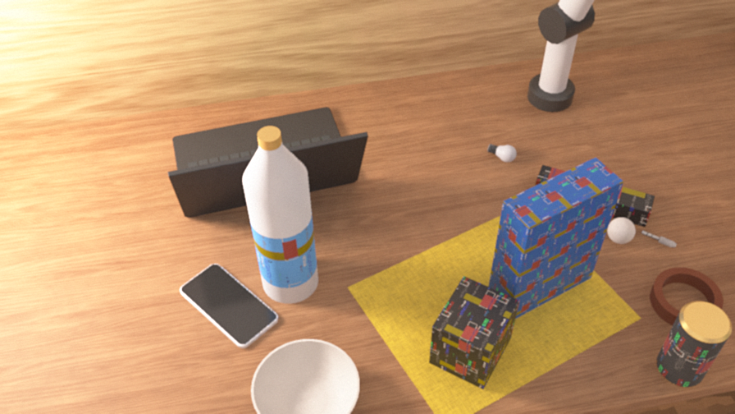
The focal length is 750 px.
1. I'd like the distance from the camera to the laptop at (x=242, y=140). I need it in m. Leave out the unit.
1.40
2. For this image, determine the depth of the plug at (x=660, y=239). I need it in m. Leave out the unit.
1.23
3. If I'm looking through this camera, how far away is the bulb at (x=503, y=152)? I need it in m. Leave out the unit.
1.35
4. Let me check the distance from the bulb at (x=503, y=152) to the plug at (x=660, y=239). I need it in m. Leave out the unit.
0.30
